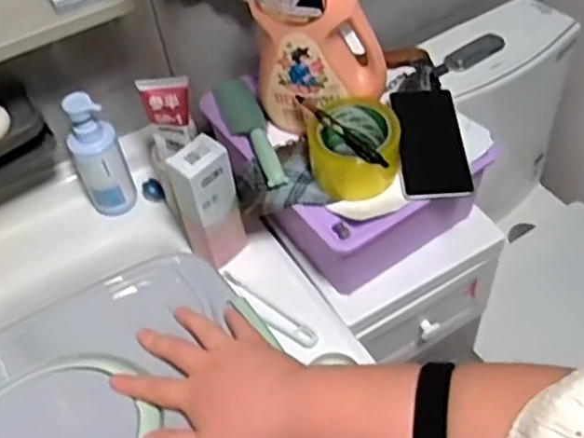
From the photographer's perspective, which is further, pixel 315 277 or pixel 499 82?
pixel 499 82

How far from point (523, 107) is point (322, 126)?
0.602 meters

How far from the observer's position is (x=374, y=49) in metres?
0.740

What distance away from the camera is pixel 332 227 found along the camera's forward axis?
2.387ft

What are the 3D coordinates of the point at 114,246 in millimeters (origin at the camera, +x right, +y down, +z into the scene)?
(-238, 37, 904)

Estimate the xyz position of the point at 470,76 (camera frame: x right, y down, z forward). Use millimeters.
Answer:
(292, -232, 1102)

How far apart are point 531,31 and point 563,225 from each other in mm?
411

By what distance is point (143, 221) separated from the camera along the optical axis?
0.912 m

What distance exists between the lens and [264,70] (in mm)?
776

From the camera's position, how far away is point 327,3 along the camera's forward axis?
68.7 cm

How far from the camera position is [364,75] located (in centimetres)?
76.6

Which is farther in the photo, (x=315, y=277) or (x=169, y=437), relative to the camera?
(x=315, y=277)

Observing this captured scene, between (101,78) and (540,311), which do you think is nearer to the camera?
(101,78)

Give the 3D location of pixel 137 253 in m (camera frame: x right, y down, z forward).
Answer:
(-0.207, 0.046, 0.907)

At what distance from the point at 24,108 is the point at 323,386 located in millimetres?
511

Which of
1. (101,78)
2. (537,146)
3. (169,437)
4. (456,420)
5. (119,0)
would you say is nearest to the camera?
(456,420)

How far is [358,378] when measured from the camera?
440 mm

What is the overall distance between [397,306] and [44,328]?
1.456ft

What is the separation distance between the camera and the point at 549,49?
1.118m

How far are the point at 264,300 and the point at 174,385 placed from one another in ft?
1.038

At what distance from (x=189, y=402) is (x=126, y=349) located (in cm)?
9.1

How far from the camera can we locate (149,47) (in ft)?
2.894

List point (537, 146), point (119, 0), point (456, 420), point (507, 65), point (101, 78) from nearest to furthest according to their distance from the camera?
point (456, 420) → point (119, 0) → point (101, 78) → point (507, 65) → point (537, 146)
